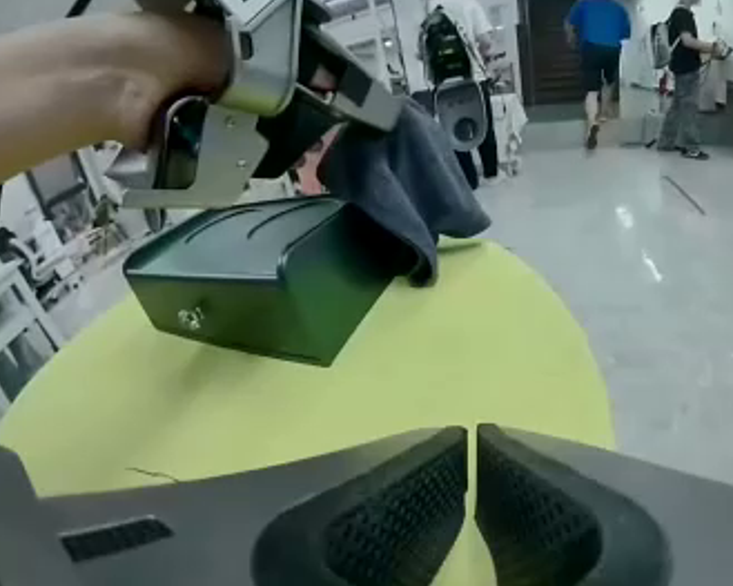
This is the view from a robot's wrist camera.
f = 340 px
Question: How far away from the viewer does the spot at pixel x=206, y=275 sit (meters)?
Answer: Depth: 0.262 meters.

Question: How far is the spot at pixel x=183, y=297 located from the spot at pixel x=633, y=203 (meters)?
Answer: Looks like 2.315 meters.

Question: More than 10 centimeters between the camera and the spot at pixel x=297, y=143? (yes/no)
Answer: yes

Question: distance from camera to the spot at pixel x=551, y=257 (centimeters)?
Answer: Looks like 147.2 centimeters.

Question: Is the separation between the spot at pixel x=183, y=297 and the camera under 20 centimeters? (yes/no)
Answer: no

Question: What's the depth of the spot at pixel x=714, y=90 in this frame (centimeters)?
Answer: 205.9 centimeters from the camera.

